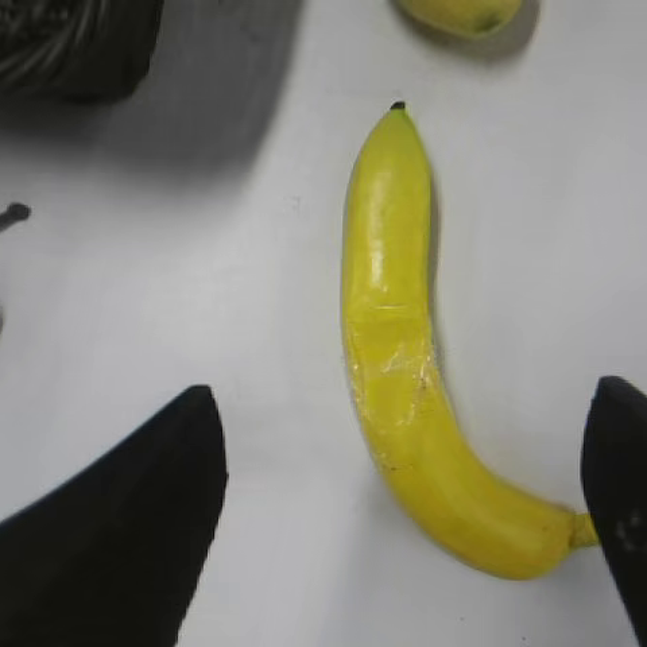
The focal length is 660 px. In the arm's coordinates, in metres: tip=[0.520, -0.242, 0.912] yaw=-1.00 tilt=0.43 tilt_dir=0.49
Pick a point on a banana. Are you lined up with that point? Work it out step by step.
Banana: pixel (500, 529)
Where the gripper would land: (392, 375)
Offset right in the picture ≈ 0.036 m
Offset up in the picture ≈ -0.051 m
Picture right, in the arm's axes = (cos(yaw), sin(yaw)) = (cos(-1.00), sin(-1.00)) = (0.540, -0.841)
Picture up, in the arm's axes = (-sin(yaw), cos(yaw)) = (0.841, 0.540)
Move = offset right * picture right + offset up * picture up = 0.036 * (0.540, -0.841) + (-0.051) * (0.841, 0.540) = (-0.023, -0.058) m
Goal = tip + move = (0.520, -0.242) + (-0.023, -0.058) = (0.497, -0.300) m
Length of the move = sqrt((-0.023)^2 + (-0.058)^2) = 0.062 m
Lined up (within 0.02 m)? 0.062 >= 0.02, so no
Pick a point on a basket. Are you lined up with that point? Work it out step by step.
Basket: pixel (81, 50)
Where the gripper would land: (392, 375)
Offset right in the picture ≈ -0.084 m
Offset up in the picture ≈ 0.092 m
Picture right, in the arm's axes = (cos(yaw), sin(yaw)) = (cos(-1.00), sin(-1.00)) = (0.540, -0.841)
Picture up, in the arm's axes = (-sin(yaw), cos(yaw)) = (0.841, 0.540)
Move = offset right * picture right + offset up * picture up = -0.084 * (0.540, -0.841) + 0.092 * (0.841, 0.540) = (0.032, 0.120) m
Goal = tip + move = (0.520, -0.242) + (0.032, 0.120) = (0.552, -0.122) m
Length of the move = sqrt(0.032^2 + 0.120^2) = 0.124 m
Lined up (within 0.02 m)? 0.124 >= 0.02, so no
